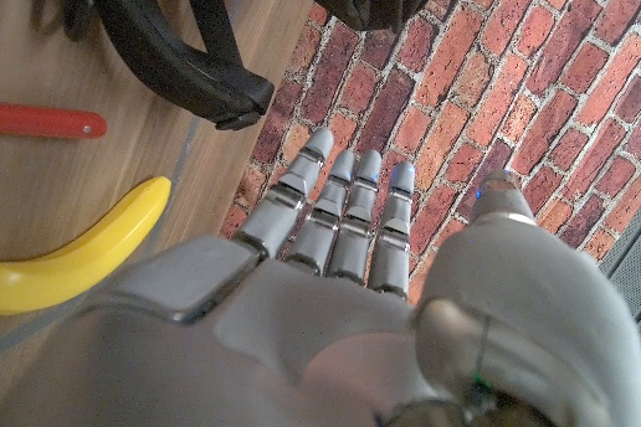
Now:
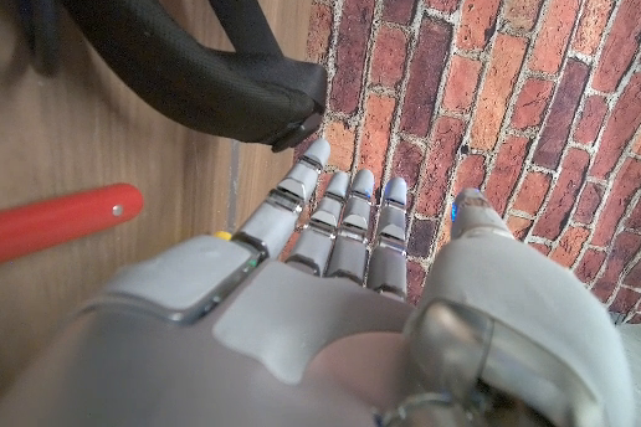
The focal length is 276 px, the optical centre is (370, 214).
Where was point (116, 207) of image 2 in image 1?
[86, 127]
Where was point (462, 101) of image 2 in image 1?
[410, 143]
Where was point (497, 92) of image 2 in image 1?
[439, 146]
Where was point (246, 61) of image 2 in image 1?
[211, 62]
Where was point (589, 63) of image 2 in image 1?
[512, 147]
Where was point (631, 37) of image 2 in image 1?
[545, 138]
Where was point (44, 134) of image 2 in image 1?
[54, 67]
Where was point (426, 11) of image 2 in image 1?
[396, 64]
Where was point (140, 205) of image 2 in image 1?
[104, 132]
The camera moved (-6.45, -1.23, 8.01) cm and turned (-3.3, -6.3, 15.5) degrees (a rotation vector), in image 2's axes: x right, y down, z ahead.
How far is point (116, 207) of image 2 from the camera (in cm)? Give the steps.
In image 1: (86, 127)
Lens distortion: small, but non-square pixels can throw off triangulation
Depth by eye ≈ 12.7 cm
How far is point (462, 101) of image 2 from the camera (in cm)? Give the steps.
In image 1: (410, 143)
Lens distortion: small, but non-square pixels can throw off triangulation
Depth by eye ≈ 52.2 cm
